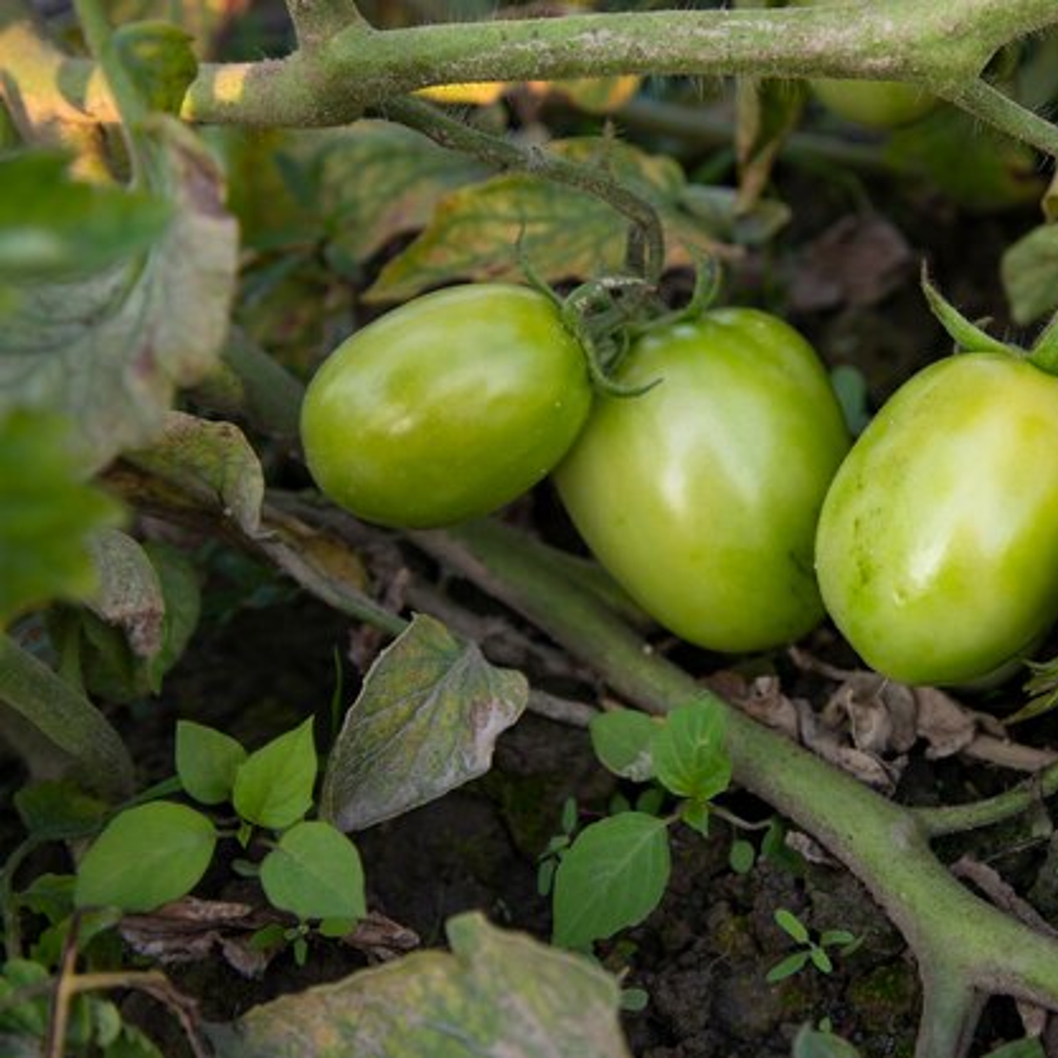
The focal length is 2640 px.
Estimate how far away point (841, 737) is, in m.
0.538
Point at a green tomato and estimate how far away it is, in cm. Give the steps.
Pixel: (711, 478)
Opposite edges: (706, 645), (719, 310)
Apparent size = sqrt((719 - 706)**2 + (645 - 310)**2) = 335 px
True size ~ 6.7 cm
Depth = focal length * true size / apparent size = 2640 * 6.7 / 335 = 52.8 cm
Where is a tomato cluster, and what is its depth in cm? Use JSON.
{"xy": [876, 513], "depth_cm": 48.6}
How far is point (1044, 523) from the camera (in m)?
0.483
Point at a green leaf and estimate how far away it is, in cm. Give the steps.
Pixel: (544, 227)
Opposite edges: (369, 290), (681, 194)
Apparent size = sqrt((681 - 369)**2 + (290 - 194)**2) = 326 px
True size ~ 7.6 cm
Depth = focal length * true size / apparent size = 2640 * 7.6 / 326 = 61.5 cm
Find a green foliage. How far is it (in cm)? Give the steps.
Pixel: (145, 858)
Opposite edges: (77, 894), (214, 825)
Apparent size = sqrt((214 - 77)**2 + (894 - 825)**2) = 153 px
True size ~ 2.7 cm
Depth = focal length * true size / apparent size = 2640 * 2.7 / 153 = 46.6 cm
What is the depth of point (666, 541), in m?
0.525
